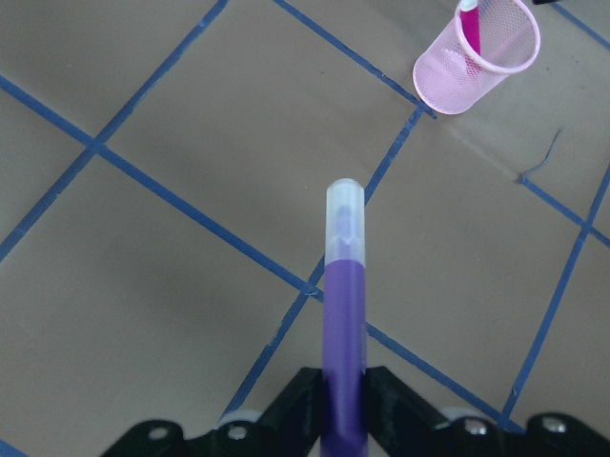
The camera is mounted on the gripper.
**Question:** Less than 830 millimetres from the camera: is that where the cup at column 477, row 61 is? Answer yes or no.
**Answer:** yes

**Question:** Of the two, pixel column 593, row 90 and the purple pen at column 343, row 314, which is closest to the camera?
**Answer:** the purple pen at column 343, row 314

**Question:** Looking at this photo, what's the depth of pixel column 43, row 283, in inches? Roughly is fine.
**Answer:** approximately 15 inches

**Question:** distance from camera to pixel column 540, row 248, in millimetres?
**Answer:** approximately 491 millimetres

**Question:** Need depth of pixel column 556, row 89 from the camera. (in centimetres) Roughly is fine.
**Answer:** approximately 54 centimetres

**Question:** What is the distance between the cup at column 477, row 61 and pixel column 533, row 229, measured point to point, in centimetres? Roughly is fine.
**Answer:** approximately 20 centimetres

